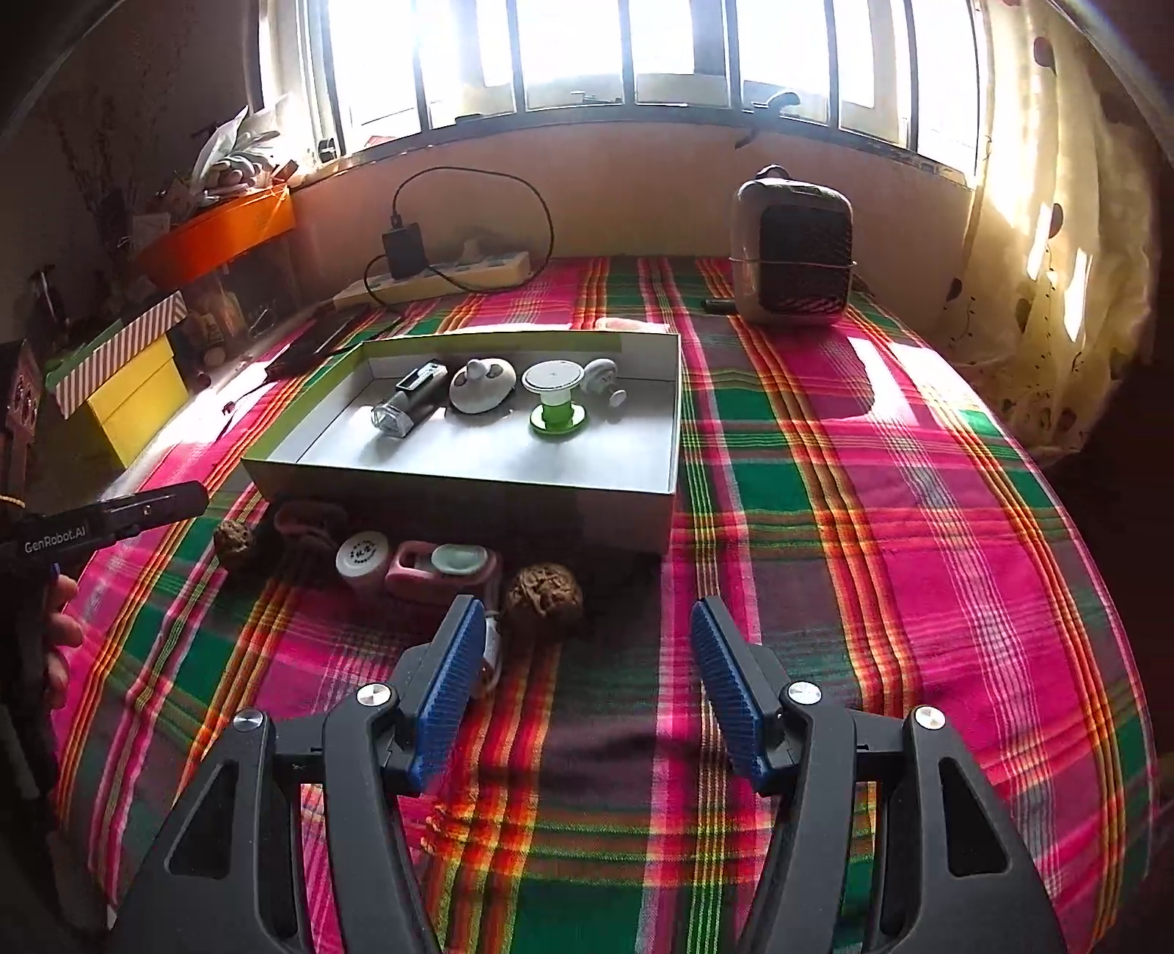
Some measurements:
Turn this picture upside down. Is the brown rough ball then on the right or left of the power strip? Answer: right
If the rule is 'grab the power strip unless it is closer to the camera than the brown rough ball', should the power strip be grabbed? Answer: yes
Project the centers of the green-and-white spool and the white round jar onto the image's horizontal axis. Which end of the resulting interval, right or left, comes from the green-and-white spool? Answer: right
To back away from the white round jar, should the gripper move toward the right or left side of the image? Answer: right
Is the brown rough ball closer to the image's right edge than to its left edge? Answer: no
